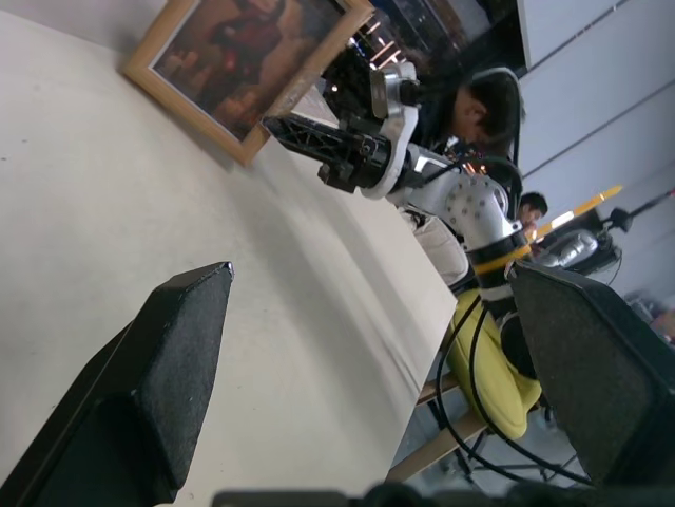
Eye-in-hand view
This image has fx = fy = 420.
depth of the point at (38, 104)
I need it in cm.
The point at (38, 104) has a depth from the camera of 22.9 cm.
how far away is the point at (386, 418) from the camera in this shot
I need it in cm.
The distance between the lens and the point at (386, 418) is 34.2 cm.
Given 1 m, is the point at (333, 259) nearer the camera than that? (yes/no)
yes
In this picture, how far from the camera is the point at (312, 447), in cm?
The depth of the point at (312, 447) is 25.6 cm.
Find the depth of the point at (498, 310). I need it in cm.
The distance from the camera to the point at (498, 310) is 41.2 cm.
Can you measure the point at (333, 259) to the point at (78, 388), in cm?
A straight line from the point at (333, 259) to the point at (78, 388) would be 37.1 cm long.
